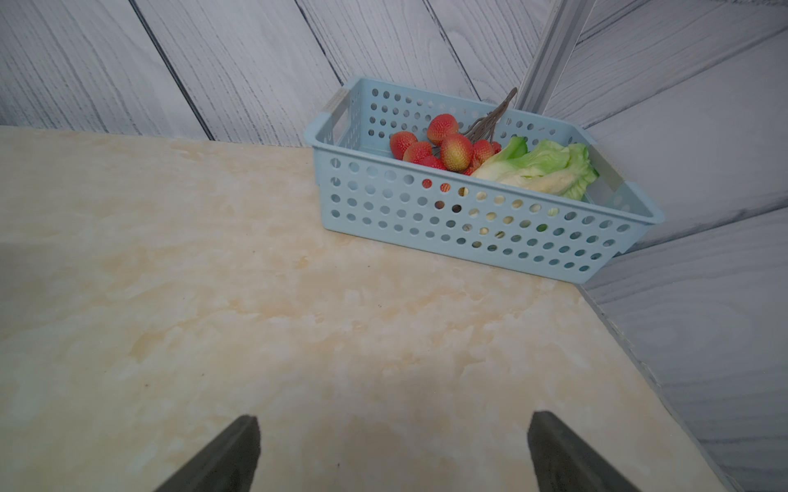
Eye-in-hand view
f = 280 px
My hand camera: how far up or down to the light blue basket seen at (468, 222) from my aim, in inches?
0.2 up
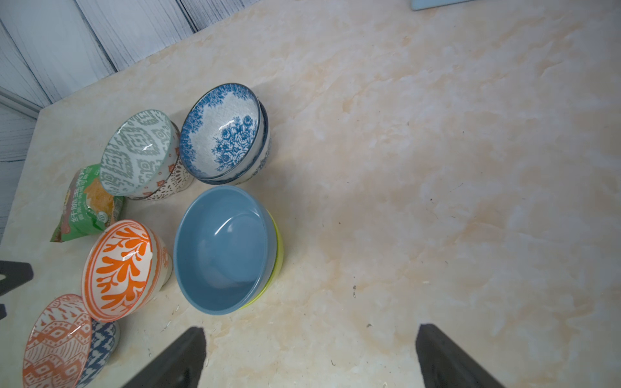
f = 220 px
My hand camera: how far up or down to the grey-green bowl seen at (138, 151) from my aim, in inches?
0.3 up
